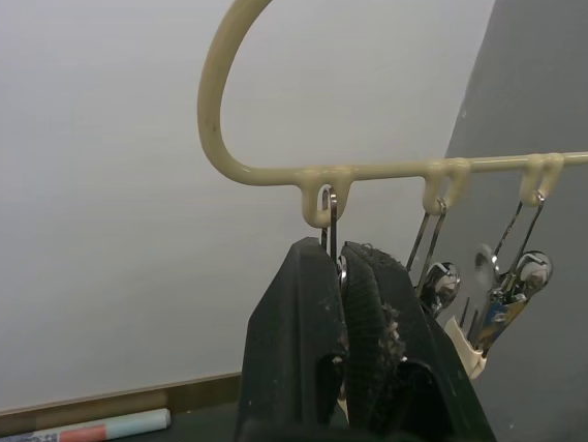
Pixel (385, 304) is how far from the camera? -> about 71 mm
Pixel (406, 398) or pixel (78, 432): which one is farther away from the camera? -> pixel (78, 432)
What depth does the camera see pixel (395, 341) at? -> about 66 mm
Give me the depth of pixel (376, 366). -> about 65 mm
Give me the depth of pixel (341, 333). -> about 66 mm
